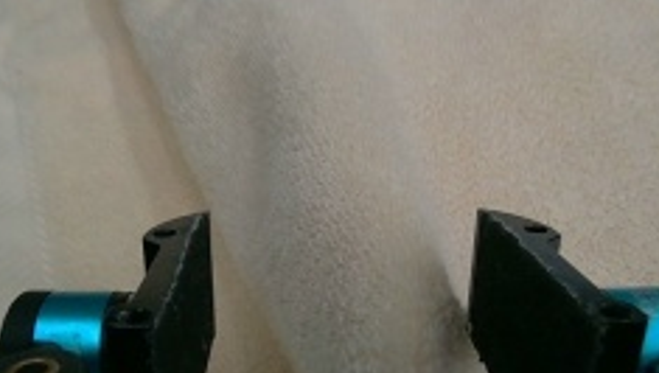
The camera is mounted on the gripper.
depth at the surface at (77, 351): 7.0 centimetres
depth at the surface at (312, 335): 12.3 centimetres
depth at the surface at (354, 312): 12.0 centimetres
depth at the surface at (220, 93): 18.3 centimetres
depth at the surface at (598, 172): 17.7 centimetres
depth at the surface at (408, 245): 13.8 centimetres
